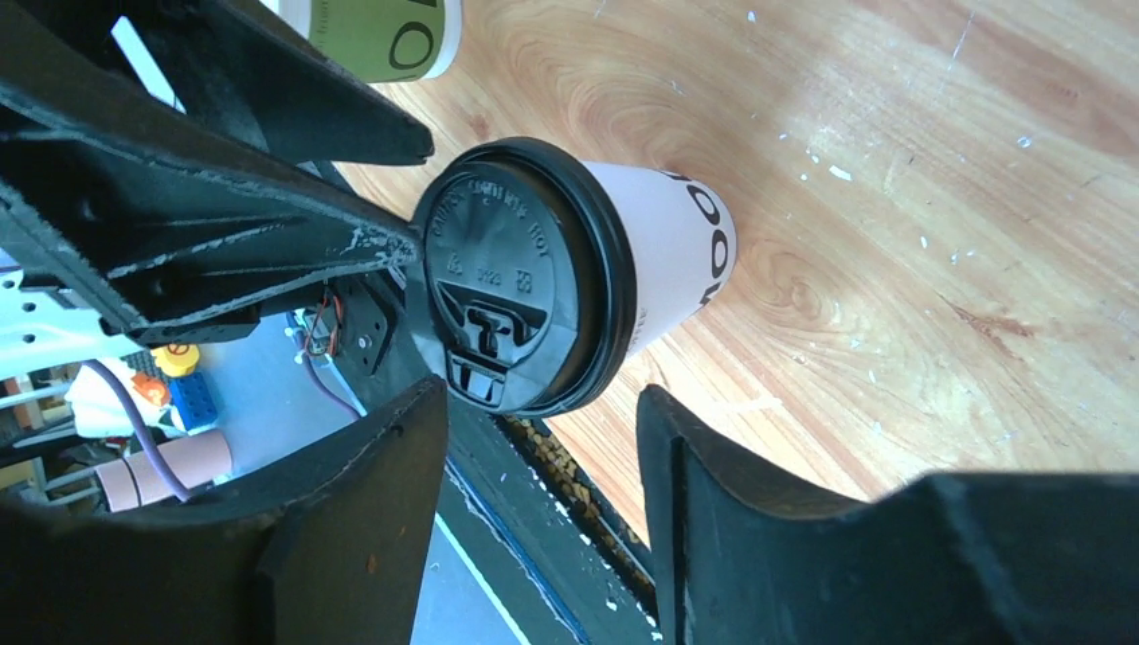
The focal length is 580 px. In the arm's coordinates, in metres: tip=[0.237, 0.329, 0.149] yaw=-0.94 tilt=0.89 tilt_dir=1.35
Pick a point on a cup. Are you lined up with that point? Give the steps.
Cup: at (579, 249)
Where the gripper would land if lowered straight down: (598, 364)
Error right in the image ~ -0.003 m
Error up in the image ~ 0.033 m
Image right, in the arm's axes = (cos(yaw), sin(yaw)) = (cos(-0.94), sin(-0.94)) = (0.590, -0.808)
Image up, in the arm's axes = (-sin(yaw), cos(yaw)) = (0.808, 0.590)
Move = error right * image right + error up * image up = -0.003 * (0.590, -0.808) + 0.033 * (0.808, 0.590) = (0.025, 0.022) m
Goal = tip + move = (0.237, 0.329) + (0.025, 0.022) = (0.262, 0.351) m
Distance to move = sqrt(0.025**2 + 0.022**2) = 0.033 m
Lined up (within 0.02 m)? 0.033 >= 0.02, so no
